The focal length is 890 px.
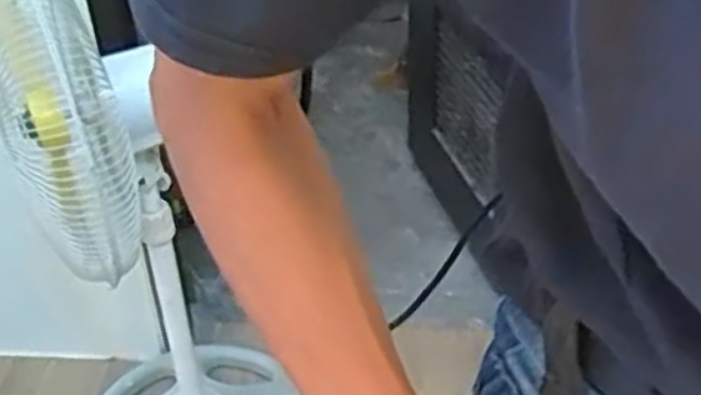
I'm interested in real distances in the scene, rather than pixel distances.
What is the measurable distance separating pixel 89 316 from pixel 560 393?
1.394 m

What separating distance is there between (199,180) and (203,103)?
0.122 ft

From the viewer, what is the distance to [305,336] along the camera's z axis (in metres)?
0.394

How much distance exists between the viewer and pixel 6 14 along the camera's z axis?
100.8 centimetres

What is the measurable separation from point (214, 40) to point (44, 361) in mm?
1446

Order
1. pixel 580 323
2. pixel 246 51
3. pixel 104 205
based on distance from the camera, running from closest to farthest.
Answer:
pixel 246 51 < pixel 580 323 < pixel 104 205

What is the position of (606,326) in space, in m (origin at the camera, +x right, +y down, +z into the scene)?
(0.101, 0.051, 0.359)

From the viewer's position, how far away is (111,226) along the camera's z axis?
1011 mm

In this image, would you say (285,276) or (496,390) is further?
(496,390)

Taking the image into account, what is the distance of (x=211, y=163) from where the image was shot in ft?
1.316

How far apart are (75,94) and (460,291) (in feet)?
3.596

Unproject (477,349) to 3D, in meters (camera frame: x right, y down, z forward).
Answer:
(0.258, 0.310, 1.824)

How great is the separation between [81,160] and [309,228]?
0.633 m

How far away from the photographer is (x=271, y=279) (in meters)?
0.391

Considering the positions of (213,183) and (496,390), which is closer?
(213,183)

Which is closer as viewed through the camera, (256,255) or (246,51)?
(246,51)

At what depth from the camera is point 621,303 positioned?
35.8 centimetres

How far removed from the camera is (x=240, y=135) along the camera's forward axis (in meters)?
0.400

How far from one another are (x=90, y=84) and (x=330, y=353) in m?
0.652

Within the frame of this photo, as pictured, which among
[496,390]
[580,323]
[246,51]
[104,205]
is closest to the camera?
[246,51]

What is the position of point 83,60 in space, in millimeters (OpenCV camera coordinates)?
(-292, -149, 952)

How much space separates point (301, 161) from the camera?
405mm

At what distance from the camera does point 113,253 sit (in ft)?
3.371
